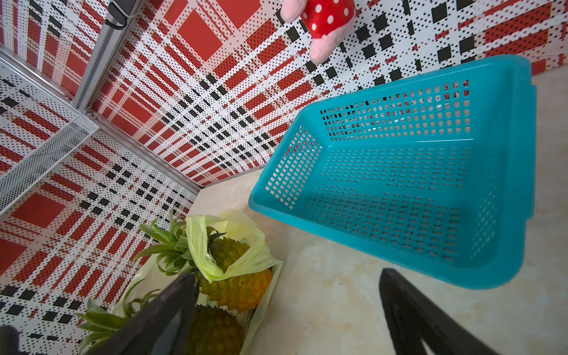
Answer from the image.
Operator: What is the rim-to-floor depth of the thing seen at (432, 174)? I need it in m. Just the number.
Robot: 0.103
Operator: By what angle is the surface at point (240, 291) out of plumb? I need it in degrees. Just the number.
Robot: 5
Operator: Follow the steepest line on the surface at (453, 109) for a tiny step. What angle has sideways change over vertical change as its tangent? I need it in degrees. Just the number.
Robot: 11
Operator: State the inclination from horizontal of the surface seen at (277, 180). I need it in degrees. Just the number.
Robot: 78
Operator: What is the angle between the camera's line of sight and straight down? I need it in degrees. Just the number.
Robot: 55
